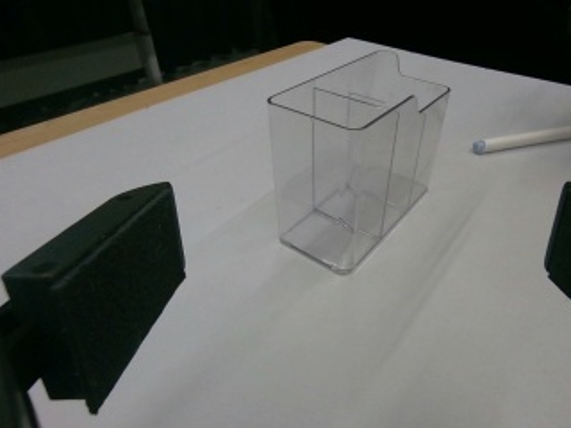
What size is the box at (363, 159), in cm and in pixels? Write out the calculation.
Actual size ≈ 13.2 cm
Edges: (354, 61), (372, 250)
Size in pixels = √((372 - 354)² + (250 - 61)²) = 190 px
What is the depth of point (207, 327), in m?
0.218
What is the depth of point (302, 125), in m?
0.203
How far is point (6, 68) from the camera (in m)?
1.423
